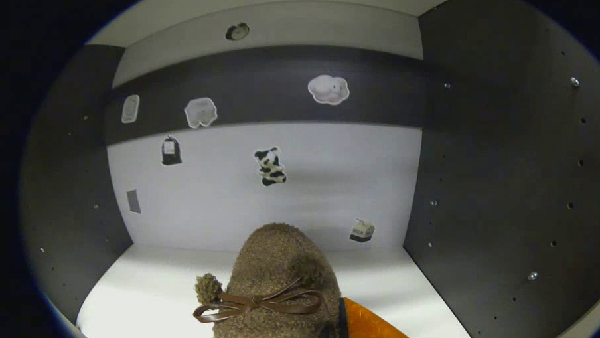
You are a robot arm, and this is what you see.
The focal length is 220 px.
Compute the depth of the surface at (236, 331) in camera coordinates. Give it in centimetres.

It's roughly 8.0 centimetres from the lens.

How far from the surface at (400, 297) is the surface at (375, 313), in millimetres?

Somewhere around 44 millimetres.

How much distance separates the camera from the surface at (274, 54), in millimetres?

Its depth is about 230 millimetres.

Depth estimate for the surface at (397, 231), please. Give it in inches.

I'd say 11.9 inches.

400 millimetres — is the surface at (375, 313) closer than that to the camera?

yes

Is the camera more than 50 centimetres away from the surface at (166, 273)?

no

